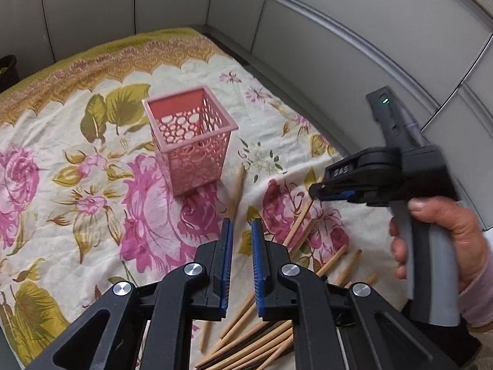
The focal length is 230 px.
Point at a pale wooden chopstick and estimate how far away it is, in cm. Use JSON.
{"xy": [234, 201], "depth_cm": 28.9}
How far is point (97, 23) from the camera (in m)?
0.67
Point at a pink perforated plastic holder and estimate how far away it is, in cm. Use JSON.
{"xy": [191, 127], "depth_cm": 27.6}
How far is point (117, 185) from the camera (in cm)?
26.5
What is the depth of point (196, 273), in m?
0.07
